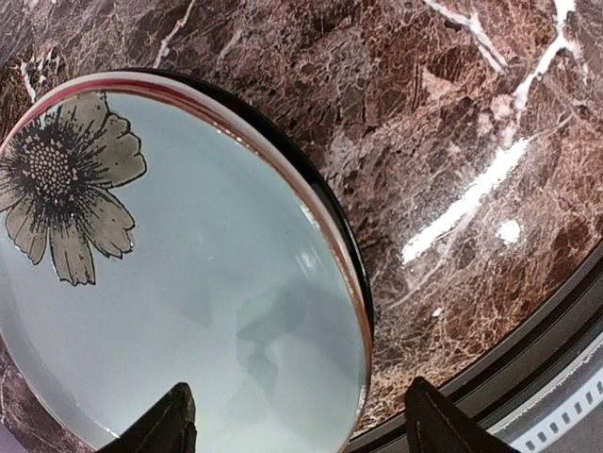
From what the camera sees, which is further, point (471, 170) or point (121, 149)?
point (471, 170)

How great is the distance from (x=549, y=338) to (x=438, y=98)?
146 millimetres

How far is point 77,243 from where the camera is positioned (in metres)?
0.122

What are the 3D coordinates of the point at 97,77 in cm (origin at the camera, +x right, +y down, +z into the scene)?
(-7.3, -5.5, 9.6)

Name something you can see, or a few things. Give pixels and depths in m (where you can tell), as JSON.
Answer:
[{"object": "pale-green flowered plate", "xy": [189, 264], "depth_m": 0.115}, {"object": "black plate", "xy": [354, 254]}]

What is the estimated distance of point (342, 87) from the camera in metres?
0.132

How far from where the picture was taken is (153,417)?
0.225 ft

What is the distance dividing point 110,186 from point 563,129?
209mm

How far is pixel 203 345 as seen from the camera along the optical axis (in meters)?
0.123

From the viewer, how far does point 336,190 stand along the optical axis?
0.461ft

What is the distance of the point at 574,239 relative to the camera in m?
0.126

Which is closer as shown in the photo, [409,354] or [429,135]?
[429,135]

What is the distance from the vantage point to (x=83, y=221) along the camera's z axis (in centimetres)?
11.8

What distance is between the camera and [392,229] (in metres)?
0.140

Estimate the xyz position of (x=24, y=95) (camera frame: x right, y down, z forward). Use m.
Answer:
(-0.185, -0.091, 0.155)

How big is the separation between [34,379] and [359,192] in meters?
0.217

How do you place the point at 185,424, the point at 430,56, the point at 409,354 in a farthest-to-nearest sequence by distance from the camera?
the point at 409,354 → the point at 430,56 → the point at 185,424

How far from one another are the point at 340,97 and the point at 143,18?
11.6cm
